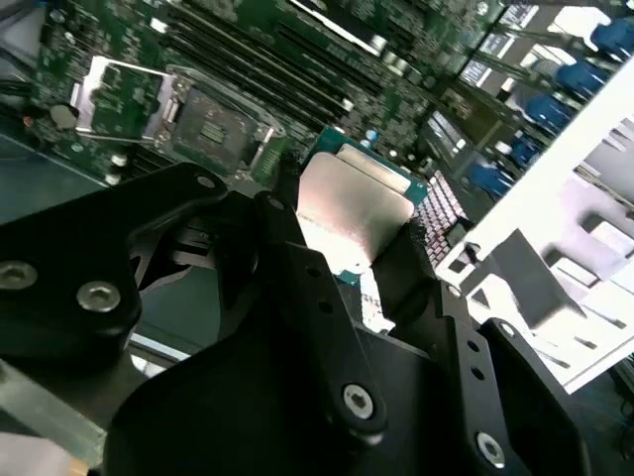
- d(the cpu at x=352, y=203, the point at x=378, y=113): 0.198 m
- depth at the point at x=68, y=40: 0.295 m
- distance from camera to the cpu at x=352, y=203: 0.142 m
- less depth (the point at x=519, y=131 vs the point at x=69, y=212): the point at x=69, y=212
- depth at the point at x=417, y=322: 0.115 m
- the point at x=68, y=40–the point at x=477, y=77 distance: 0.313 m
